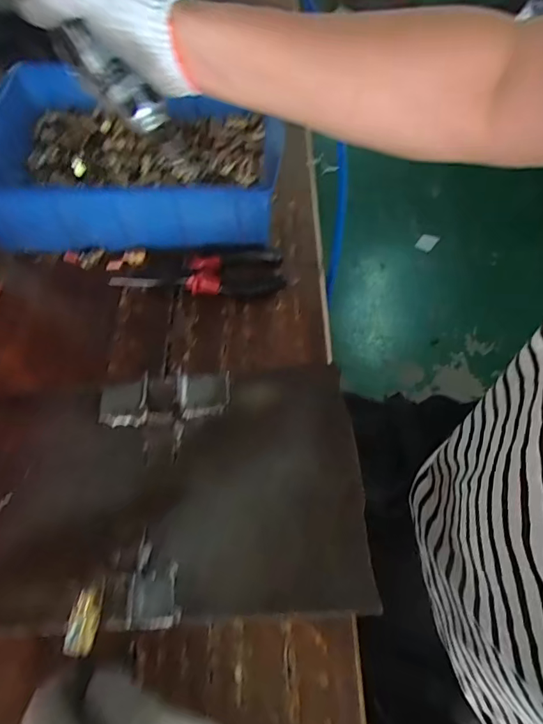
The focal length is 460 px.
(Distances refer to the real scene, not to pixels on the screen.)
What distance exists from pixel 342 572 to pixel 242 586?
0.066 metres

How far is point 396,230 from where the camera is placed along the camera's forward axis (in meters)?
1.424

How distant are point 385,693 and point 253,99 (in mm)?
522

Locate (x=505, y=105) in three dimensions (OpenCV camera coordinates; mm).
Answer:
(164, -180, 324)

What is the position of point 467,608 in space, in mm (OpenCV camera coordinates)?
(138, 173, 326)

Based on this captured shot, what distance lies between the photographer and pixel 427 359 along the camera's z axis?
1.262m

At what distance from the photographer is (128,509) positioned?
32.6cm

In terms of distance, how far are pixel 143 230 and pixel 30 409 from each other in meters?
0.190

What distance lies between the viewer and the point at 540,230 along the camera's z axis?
1364 millimetres

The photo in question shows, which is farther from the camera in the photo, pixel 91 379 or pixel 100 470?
pixel 91 379

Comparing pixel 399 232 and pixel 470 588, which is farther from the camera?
pixel 399 232

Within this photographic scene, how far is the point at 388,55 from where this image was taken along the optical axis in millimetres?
328

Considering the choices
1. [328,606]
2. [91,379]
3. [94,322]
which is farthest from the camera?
[94,322]

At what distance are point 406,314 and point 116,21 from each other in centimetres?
110.5

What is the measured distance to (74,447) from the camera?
34.9cm

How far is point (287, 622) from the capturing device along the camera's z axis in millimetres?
306

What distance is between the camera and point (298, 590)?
30.0 centimetres

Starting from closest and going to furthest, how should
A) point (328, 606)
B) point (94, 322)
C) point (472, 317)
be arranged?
point (328, 606) → point (94, 322) → point (472, 317)

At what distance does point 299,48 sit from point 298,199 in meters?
0.172

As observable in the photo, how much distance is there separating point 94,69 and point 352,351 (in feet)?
3.222

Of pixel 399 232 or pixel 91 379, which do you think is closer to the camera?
pixel 91 379

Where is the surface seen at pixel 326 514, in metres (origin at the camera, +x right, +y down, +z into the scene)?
(0.039, 0.106, 0.324)

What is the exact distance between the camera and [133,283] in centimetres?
42.9
